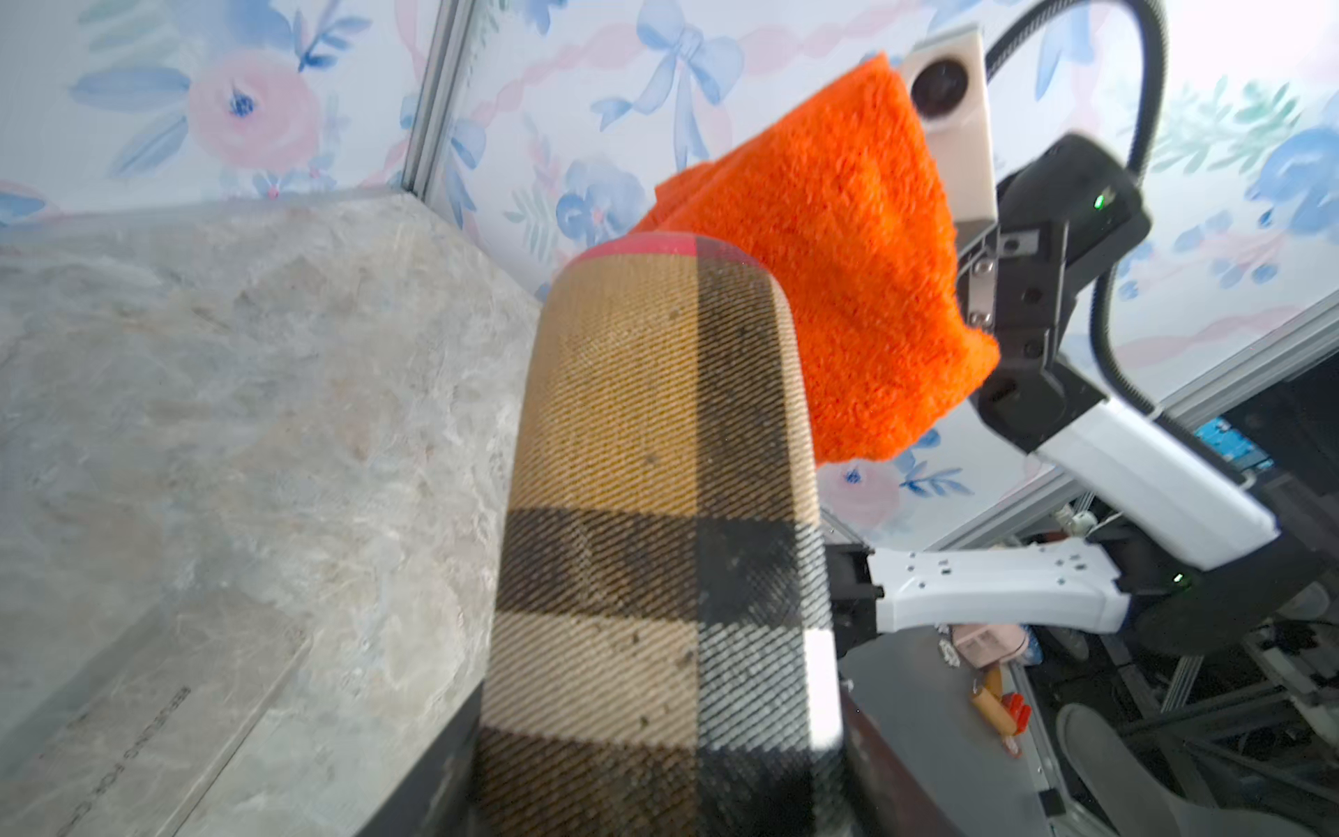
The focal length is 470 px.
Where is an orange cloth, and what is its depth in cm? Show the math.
Location: (825, 196)
Edge pixels: (756, 136), (930, 427)
Span in pixels = sqrt((930 - 756)^2 + (427 - 136)^2) = 339 px
Actual span ≈ 10.4 cm
Depth = focal length * actual span / span in pixels = 470 * 10.4 / 339 = 14.4 cm
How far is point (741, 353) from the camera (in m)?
0.091
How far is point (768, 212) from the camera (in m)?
0.144
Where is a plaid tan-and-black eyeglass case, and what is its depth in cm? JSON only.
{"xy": [662, 719], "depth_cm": 6.8}
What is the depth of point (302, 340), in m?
0.458
